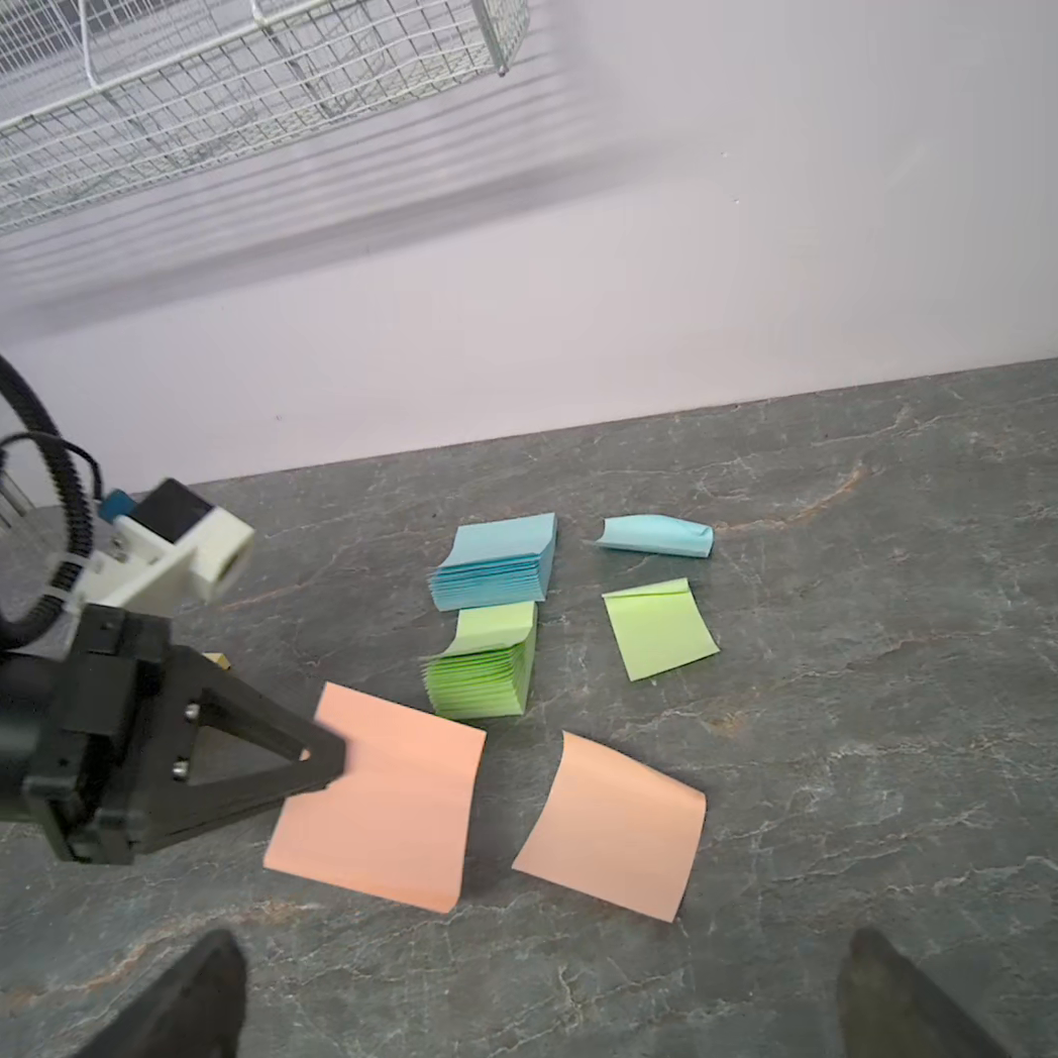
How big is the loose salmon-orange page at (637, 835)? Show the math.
Actual span ~ 7.3 cm
Edge pixels: (546, 802), (694, 856)
Span in the image = sqrt((694 - 546)**2 + (856 - 802)**2) = 158 px
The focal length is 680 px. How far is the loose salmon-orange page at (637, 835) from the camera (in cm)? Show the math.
Distance = focal length * actual span / span in the image = 680 * 7.3 / 158 = 31.4 cm
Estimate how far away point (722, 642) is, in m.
0.382
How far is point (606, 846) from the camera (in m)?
0.312
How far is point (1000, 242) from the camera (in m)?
0.452
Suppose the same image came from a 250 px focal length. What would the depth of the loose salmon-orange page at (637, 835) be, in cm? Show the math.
Distance = focal length * actual span / span in the image = 250 * 7.3 / 158 = 11.6 cm
